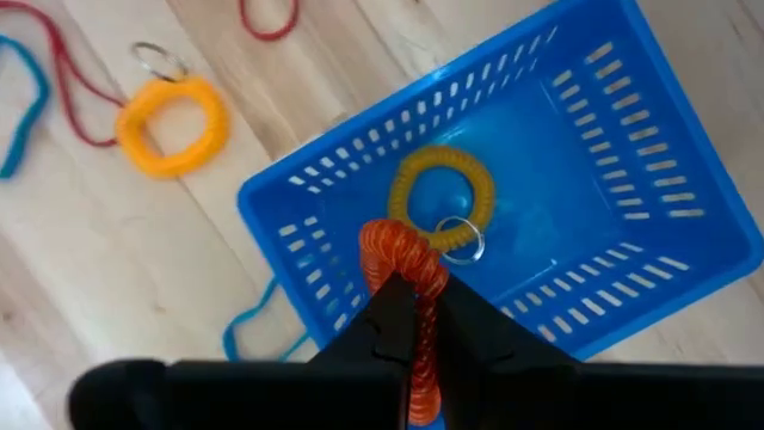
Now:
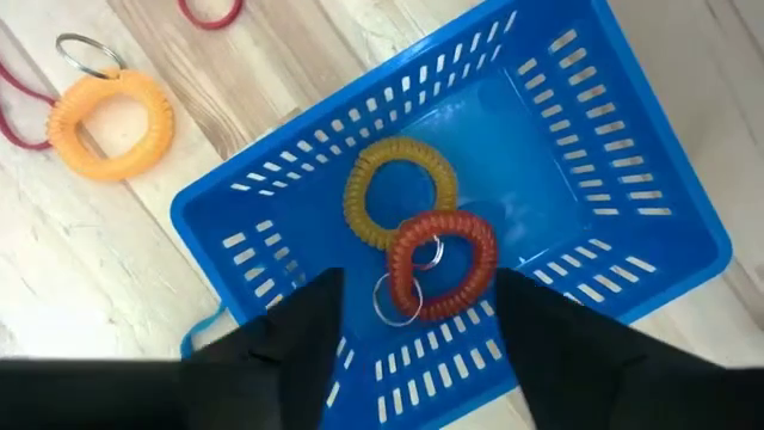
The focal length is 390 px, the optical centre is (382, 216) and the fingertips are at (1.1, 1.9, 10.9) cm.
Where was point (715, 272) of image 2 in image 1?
[750, 270]
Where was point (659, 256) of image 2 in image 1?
[691, 255]
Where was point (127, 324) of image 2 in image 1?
[173, 311]
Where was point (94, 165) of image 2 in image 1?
[153, 162]
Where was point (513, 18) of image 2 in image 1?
[554, 33]
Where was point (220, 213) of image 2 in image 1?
[277, 203]
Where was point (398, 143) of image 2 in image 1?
[438, 151]
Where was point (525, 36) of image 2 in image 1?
[563, 49]
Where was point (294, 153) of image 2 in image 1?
[346, 151]
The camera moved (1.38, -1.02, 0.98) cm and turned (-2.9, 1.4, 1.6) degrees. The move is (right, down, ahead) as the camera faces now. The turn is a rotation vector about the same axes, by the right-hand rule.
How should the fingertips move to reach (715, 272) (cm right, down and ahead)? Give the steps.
Match in image 1: (750, 270)
Lens distortion: small
Corrected for the turn = (750, 270) rotated by (2.9, -1.4, -1.6) degrees = (732, 239)
Parallax in y = 239 - 272 = -33 px
Pixels from centre = 239 - 216 = 23 px
Depth = (focal length * move down - pixels from centre * move ahead) / parallax = (390 * (-1.02) - 23 * 0.98) / (-33) = (-397.8 - 22.54) / (-33) = -420.34 / (-33) = 12.7 cm
Right of the camera ≈ 11.0 cm
Down from the camera ≈ 1.8 cm
Offset = (right, down, depth) - fingertips = (11.0, 1.8, 12.7) - (1.1, 1.9, 10.9) = (9.9, -0.1, 1.8) cm
Would closing now pinch that exact spot? no
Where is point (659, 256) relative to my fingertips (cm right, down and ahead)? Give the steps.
Match in image 1: (691, 255)
Lens distortion: small
Corrected for the turn = (691, 255) rotated by (2.9, -1.4, -1.6) degrees = (676, 226)
Parallax in y = 226 - 256 = -30 px
Pixels from centre = 226 - 216 = 10 px
Depth = (focal length * move down - pixels from centre * move ahead) / parallax = (390 * (-1.02) - 10 * 0.98) / (-30) = (-397.8 - 9.8) / (-30) = -407.6 / (-30) = 13.6 cm
Right of the camera = (x - centre x) * depth / focal length = (659 - 382) * 13.6 / 390 = 9.7 cm
Down from the camera = (y - centre y) * depth / focal length = (256 - 216) * 13.6 / 390 = 1.4 cm
Offset = (right, down, depth) - fingertips = (9.7, 1.4, 13.6) - (1.1, 1.9, 10.9) = (8.6, -0.5, 2.7) cm
Would closing now pinch that exact spot? no
